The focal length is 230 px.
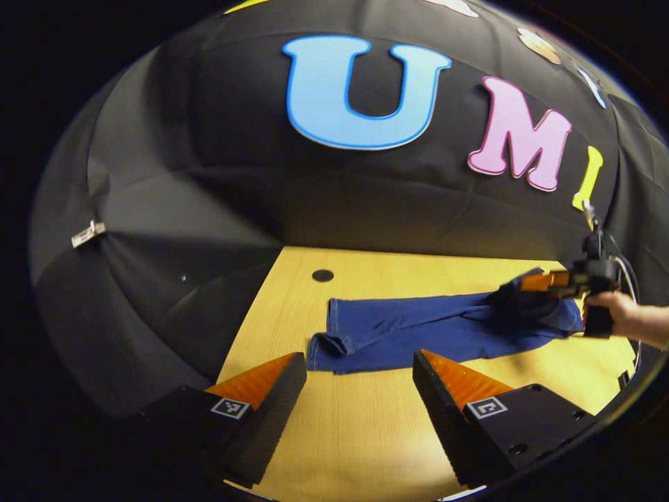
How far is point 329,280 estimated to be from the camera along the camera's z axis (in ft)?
1.59

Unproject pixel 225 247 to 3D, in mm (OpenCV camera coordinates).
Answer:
(-285, -10, 532)

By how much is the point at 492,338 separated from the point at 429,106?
0.52 m

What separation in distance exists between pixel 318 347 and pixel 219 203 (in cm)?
42.1

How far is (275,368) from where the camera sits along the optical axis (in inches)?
4.75

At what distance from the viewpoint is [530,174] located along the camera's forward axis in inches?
14.60

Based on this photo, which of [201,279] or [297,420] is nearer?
[297,420]

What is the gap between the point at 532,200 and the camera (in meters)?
0.42

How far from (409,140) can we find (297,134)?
21.7cm

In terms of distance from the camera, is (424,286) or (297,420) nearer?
(297,420)

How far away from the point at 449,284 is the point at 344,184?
35.8cm

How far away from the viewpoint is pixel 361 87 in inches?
11.63

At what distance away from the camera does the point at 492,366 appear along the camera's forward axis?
25.4 cm

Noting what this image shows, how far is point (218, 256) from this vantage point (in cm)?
53.1

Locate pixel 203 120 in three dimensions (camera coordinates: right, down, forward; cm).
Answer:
(-28.5, -30.7, 32.8)

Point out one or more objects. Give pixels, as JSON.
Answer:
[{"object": "wooden table", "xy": [362, 432]}]

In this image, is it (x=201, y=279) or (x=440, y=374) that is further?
(x=201, y=279)

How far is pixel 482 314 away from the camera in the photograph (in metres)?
0.37
